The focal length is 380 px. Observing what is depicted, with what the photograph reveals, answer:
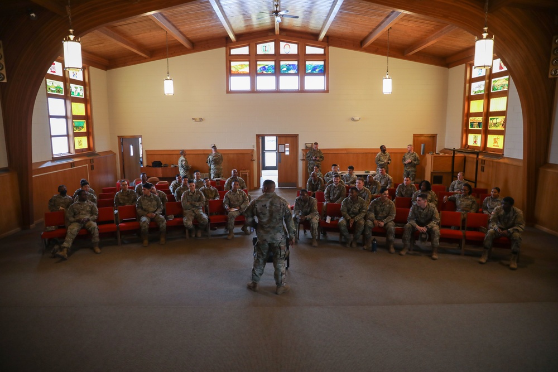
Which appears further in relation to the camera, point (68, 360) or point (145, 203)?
point (145, 203)

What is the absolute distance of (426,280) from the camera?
575cm

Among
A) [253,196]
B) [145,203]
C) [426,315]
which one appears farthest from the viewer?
[253,196]

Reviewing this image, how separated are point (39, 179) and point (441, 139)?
1305 cm

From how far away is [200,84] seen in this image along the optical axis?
1377 centimetres

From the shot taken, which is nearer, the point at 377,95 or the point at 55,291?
the point at 55,291

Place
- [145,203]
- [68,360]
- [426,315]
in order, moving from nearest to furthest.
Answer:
[68,360] → [426,315] → [145,203]

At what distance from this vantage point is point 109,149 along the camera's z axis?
14.1 m

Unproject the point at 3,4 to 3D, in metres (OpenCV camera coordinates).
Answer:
(-5.28, -3.48, 7.23)

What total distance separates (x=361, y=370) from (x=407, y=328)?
3.31 ft

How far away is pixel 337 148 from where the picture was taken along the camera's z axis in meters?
14.1

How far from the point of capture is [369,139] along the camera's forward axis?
14.1m

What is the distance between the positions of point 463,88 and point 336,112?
14.1 ft

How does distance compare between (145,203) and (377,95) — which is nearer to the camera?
(145,203)

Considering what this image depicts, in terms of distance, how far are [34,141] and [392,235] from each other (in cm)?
905

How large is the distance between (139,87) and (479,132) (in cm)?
1174

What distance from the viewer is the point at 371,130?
46.0ft

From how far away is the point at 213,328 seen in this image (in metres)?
4.39

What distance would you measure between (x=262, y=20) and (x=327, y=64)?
2.84 meters

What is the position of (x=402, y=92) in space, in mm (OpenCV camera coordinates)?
(4505, -3432, 13828)

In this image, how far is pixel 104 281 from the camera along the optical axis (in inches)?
226

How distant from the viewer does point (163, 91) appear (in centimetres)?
1380

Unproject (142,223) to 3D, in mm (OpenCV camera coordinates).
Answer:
(-2712, 751, 7477)
